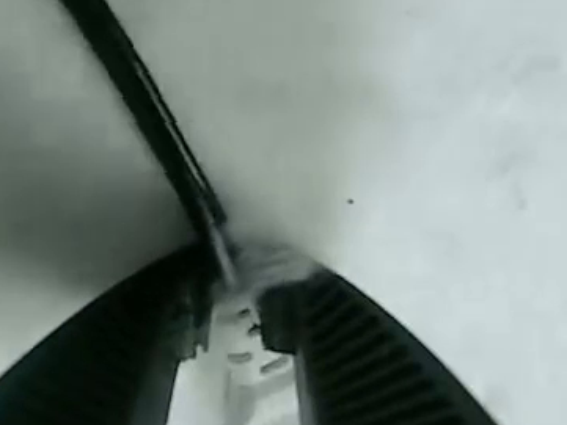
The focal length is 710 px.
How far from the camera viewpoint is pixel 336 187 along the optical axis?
0.110 meters

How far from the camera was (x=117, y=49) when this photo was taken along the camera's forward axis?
91mm

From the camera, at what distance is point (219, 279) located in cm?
11.0

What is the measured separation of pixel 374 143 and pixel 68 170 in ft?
0.150

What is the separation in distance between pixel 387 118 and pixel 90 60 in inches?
1.77

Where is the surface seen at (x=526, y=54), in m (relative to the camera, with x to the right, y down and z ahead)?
(0.038, -0.025, 0.111)

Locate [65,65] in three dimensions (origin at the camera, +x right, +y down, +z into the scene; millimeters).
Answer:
(-28, -19, 90)

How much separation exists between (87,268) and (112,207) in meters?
0.010

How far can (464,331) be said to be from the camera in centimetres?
13.1

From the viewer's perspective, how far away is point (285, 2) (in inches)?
3.76

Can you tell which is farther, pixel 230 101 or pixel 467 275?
pixel 467 275

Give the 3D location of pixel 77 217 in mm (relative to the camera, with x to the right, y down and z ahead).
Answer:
(-29, 1, 99)

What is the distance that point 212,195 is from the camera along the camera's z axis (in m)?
0.104

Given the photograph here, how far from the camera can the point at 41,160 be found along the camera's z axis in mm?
94

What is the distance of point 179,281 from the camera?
106 millimetres

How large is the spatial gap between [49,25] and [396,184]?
0.057 m

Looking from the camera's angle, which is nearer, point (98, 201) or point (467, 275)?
point (98, 201)

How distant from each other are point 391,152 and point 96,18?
0.049 m

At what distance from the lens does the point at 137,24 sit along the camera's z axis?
3.57 inches

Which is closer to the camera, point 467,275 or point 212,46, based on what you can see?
point 212,46

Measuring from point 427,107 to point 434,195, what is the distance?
1.5 centimetres
